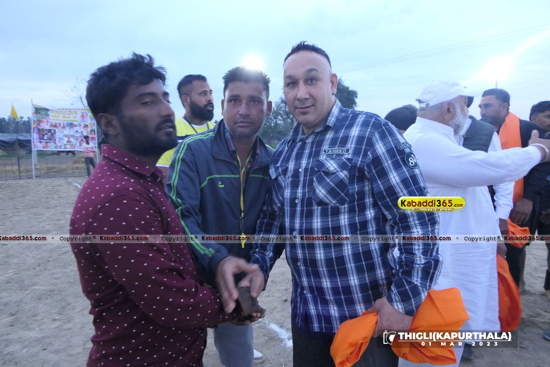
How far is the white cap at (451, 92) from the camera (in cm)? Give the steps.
Edge pixels: (419, 104), (479, 91)
Actual size ≈ 26.8 cm
Size in the image = √((479 - 419)² + (104 - 91)²) = 61 px
Focal length ≈ 370 px
Distance from the camera = focal length · actual size / size in the image = 370 · 26.8 / 61 = 162.6 cm
